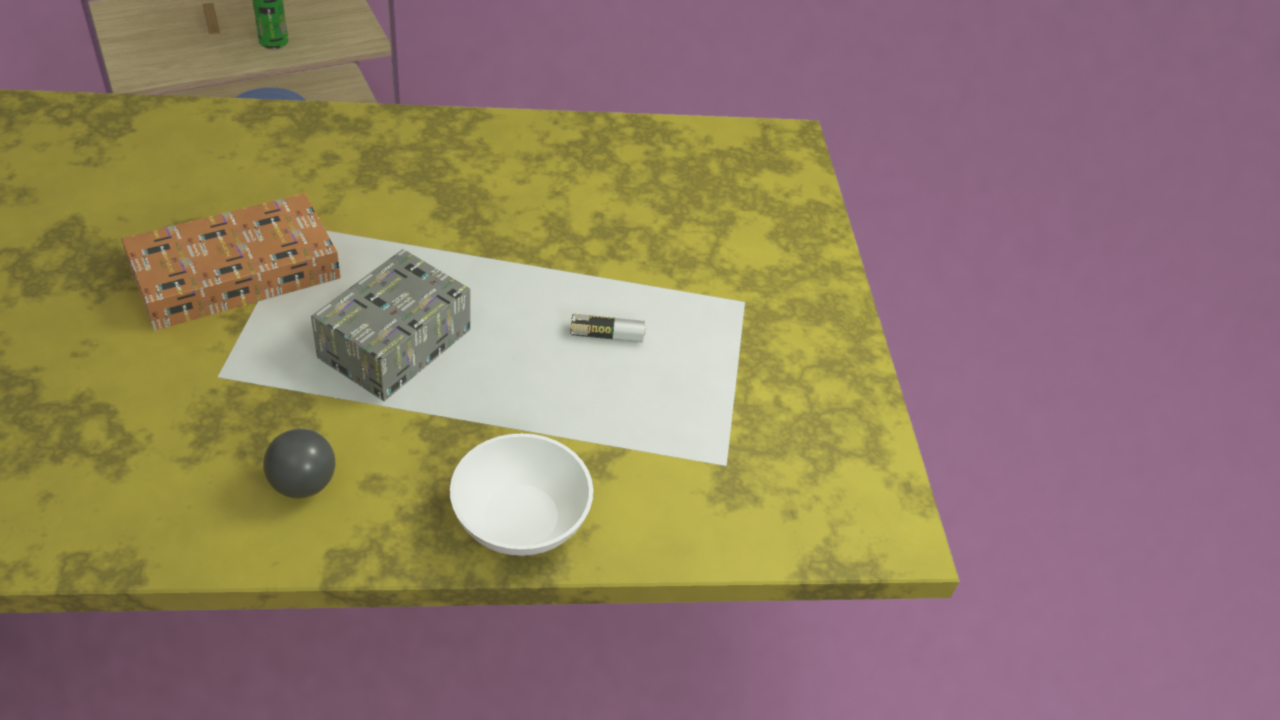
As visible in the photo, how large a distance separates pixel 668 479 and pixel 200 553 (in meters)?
0.385

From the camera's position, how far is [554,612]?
1.660 meters

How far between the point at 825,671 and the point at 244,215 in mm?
1014

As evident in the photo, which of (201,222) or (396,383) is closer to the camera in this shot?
(396,383)

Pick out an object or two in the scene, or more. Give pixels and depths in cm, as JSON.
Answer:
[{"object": "battery", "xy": [607, 328], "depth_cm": 109.3}, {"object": "ball", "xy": [299, 463], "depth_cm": 91.2}]

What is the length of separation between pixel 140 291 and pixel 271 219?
5.45 inches

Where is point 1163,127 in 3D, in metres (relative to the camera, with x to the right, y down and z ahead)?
(1.217, -0.540, 2.683)

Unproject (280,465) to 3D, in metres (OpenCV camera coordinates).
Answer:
(-0.284, 0.083, 0.912)

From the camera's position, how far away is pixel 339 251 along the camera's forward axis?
1.153 meters

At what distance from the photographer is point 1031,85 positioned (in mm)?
2750

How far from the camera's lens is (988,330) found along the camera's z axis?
2155 millimetres

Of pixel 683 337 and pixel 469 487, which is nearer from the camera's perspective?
pixel 469 487

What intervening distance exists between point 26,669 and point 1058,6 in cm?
277.0

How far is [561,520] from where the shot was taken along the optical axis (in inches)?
37.50

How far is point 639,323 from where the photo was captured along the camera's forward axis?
3.599 feet

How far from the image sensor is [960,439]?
196.4 centimetres

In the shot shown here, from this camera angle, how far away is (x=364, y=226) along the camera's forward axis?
3.880 feet
